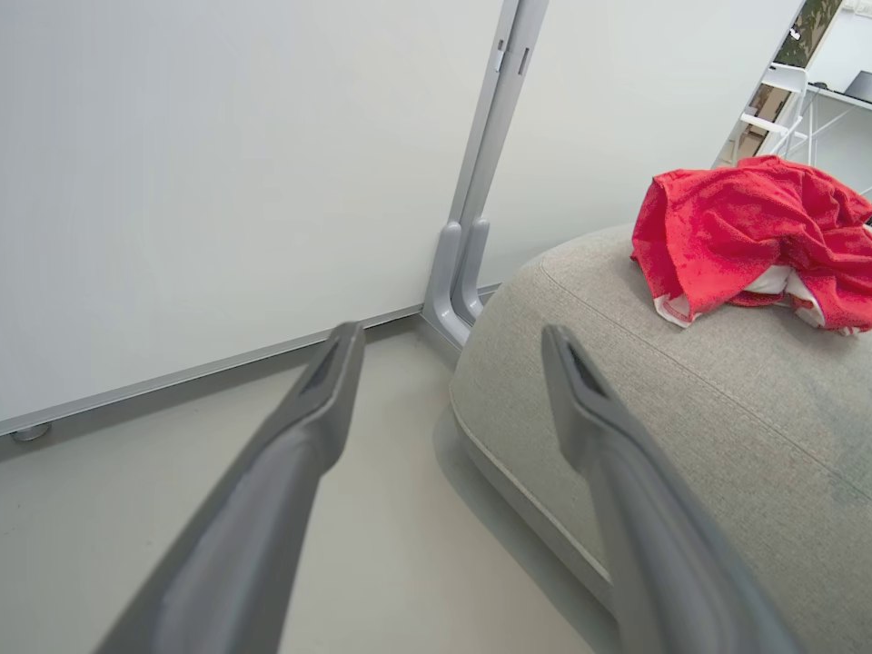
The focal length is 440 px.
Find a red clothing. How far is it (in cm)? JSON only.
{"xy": [767, 235], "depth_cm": 37.8}
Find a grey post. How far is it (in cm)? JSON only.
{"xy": [486, 183], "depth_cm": 73.3}
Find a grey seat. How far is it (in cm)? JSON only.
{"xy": [767, 435], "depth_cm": 32.9}
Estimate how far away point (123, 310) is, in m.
0.472
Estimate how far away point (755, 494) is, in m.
0.324
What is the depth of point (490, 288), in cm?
93.4
